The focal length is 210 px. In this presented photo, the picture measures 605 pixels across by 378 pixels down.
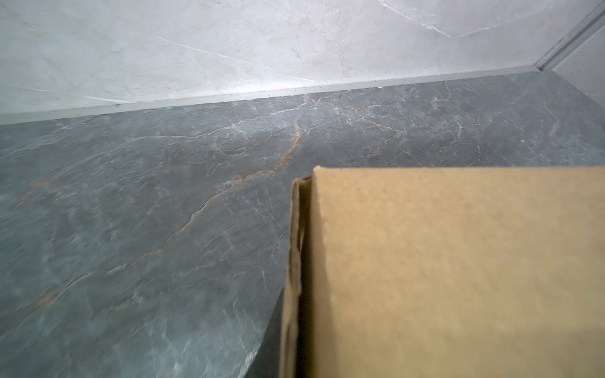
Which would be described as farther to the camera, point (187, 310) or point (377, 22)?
point (377, 22)

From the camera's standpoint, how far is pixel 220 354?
0.513 ft

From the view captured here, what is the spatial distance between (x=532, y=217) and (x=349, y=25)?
1.050 ft

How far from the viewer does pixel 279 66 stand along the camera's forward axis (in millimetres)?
310

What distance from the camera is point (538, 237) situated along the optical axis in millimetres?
61

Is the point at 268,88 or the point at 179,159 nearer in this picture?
the point at 179,159

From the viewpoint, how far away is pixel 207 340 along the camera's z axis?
0.159 m

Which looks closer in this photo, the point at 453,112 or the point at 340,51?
the point at 340,51

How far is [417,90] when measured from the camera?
1.260ft

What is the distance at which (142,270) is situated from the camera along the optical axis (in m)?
0.173

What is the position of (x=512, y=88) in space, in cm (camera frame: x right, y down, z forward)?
(46.2, -18.5, 46.4)

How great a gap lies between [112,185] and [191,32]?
0.571ft

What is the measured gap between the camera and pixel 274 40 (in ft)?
0.916

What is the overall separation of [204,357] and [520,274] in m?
0.189

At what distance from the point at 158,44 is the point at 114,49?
0.044 m

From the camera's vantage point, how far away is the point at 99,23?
206mm

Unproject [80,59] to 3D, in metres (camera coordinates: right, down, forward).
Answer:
(-0.233, -0.117, 0.221)
